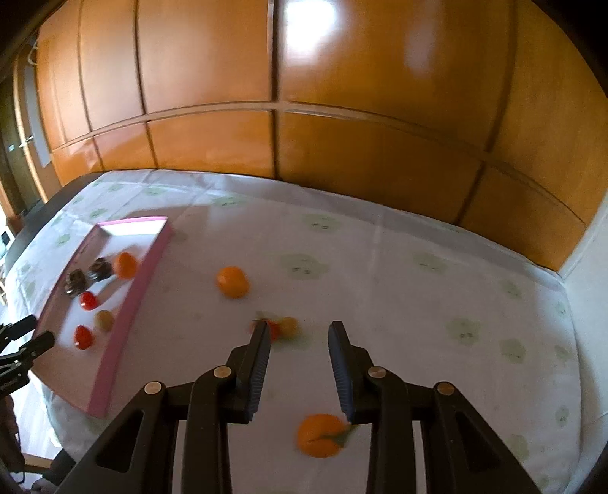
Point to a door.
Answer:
[30,114]

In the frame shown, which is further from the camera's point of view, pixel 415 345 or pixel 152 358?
pixel 415 345

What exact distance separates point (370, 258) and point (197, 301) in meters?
0.231

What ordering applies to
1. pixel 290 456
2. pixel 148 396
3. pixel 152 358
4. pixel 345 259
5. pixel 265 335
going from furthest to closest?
pixel 345 259
pixel 152 358
pixel 290 456
pixel 265 335
pixel 148 396

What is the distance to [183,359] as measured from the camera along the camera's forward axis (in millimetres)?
207

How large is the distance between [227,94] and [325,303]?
0.416 metres

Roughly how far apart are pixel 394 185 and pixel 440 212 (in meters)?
0.107

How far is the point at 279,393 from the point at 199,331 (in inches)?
4.23

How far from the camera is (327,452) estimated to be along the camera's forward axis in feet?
0.453

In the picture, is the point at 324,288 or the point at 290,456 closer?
the point at 290,456

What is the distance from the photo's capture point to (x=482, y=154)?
0.888 feet

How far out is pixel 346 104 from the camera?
0.308 metres

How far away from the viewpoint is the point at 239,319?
0.246 meters

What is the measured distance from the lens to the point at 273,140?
0.400 m

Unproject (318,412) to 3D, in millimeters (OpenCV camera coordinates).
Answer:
(18, 135, 184)

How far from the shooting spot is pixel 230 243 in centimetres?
32.2

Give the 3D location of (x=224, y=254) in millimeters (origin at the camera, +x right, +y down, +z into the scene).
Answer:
(-103, -15, 307)

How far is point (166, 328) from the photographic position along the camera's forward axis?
0.748ft
